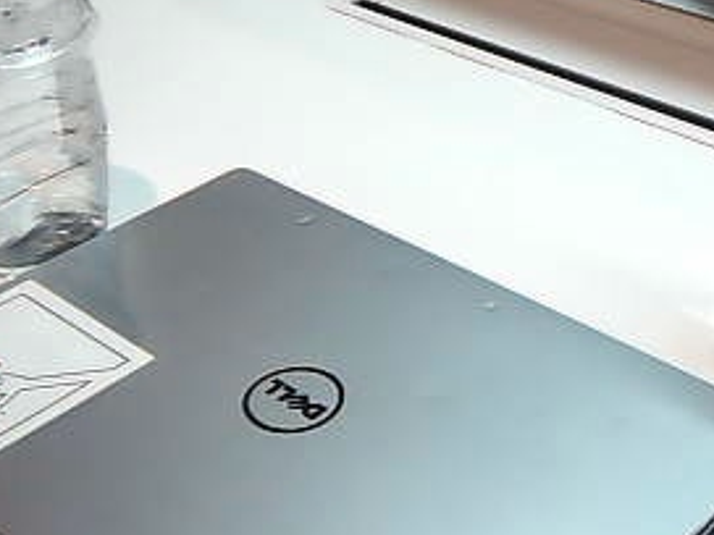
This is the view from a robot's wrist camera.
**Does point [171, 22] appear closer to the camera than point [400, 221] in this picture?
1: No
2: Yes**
1

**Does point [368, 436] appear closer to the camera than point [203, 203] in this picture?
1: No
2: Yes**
2

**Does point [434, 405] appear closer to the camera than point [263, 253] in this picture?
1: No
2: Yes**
2

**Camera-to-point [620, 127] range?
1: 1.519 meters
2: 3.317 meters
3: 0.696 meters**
3

